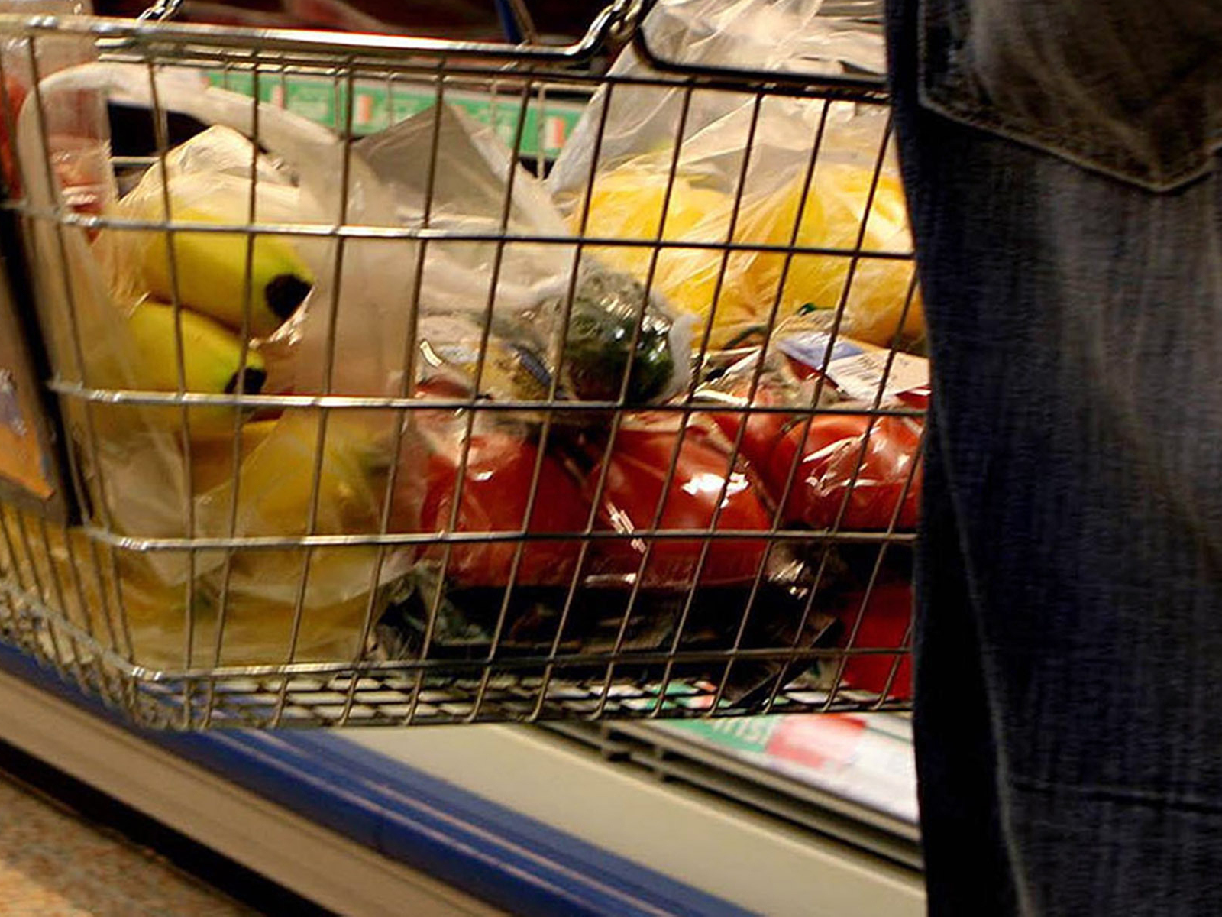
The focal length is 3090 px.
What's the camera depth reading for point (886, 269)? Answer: 135.0 centimetres
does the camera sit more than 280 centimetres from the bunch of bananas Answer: no
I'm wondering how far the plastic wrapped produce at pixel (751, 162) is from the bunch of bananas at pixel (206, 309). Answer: 34.2 centimetres
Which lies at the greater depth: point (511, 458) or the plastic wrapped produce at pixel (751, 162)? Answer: the plastic wrapped produce at pixel (751, 162)
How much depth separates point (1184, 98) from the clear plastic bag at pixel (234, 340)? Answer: 25.3 centimetres
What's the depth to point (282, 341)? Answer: 117.4 centimetres
